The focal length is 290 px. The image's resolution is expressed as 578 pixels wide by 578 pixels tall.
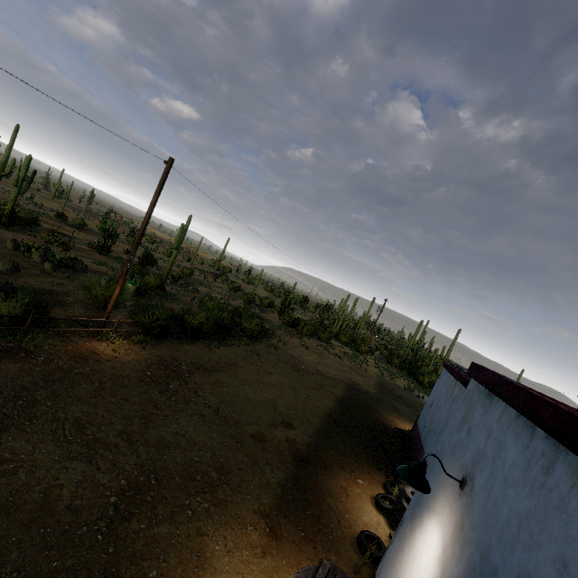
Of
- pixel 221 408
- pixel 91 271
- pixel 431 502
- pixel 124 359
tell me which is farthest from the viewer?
pixel 91 271

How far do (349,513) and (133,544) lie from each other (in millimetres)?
5301

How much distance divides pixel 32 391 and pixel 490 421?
9.63 metres

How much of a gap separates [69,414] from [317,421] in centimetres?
864

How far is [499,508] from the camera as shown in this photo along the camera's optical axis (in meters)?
2.80

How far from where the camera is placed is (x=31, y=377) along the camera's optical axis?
7652 mm

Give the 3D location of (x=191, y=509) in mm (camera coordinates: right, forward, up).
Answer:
(-1957, 5824, -4450)

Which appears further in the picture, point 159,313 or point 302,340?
point 302,340

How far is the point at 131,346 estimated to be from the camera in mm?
11992

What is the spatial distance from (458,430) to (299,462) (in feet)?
18.7

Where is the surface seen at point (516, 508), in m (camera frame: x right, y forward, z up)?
(2.03, 2.59, -1.97)

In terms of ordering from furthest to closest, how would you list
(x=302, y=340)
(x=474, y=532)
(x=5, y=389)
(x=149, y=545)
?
(x=302, y=340), (x=5, y=389), (x=149, y=545), (x=474, y=532)

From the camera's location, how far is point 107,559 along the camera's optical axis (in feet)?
14.7

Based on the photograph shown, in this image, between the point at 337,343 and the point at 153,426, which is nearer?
the point at 153,426

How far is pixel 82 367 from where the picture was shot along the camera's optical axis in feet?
29.8

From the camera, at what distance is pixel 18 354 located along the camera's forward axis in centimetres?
845

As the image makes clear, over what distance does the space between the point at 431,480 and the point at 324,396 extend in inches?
424

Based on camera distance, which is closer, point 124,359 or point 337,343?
point 124,359

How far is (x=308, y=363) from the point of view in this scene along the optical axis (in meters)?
21.2

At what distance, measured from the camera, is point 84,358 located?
9.69 metres

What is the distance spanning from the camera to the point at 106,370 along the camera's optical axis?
934 cm

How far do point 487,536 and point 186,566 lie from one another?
476cm

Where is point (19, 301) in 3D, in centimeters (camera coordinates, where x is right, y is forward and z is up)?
(-877, 941, -40)
